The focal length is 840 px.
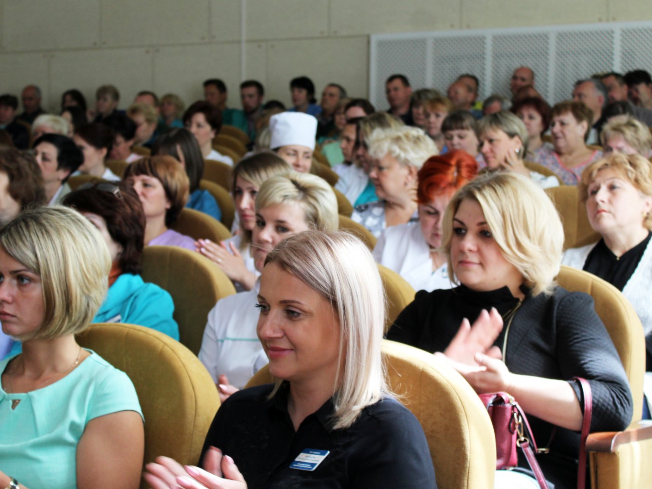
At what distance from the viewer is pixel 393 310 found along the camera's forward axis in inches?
83.0

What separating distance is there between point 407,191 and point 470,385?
6.67ft

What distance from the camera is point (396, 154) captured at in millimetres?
3382

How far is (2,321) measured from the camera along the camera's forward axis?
5.31 feet

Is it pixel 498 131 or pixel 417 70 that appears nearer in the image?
pixel 498 131

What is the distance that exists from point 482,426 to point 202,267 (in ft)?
4.31

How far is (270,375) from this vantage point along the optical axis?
1.55 metres

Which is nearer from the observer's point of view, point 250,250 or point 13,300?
point 13,300

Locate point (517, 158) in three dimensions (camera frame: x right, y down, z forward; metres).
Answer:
(0.91, -0.41, 4.01)

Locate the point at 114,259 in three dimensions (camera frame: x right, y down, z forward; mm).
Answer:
(-615, 43, 2420)

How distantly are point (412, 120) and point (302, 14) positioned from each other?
2100 mm

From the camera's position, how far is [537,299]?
68.3 inches

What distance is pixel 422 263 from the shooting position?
2736mm

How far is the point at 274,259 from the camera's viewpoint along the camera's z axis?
1301mm

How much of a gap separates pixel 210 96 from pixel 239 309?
6026 mm

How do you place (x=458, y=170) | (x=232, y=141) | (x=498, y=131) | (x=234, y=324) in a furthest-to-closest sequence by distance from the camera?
(x=232, y=141)
(x=498, y=131)
(x=458, y=170)
(x=234, y=324)

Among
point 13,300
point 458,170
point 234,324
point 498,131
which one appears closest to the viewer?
point 13,300

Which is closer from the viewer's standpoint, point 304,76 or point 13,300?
point 13,300

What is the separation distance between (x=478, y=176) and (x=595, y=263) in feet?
2.55

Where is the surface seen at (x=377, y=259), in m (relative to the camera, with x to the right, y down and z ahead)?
(0.18, 0.05, 2.87)

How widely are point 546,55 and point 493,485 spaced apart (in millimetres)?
6580

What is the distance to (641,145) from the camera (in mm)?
3769

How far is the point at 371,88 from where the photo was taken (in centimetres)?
791
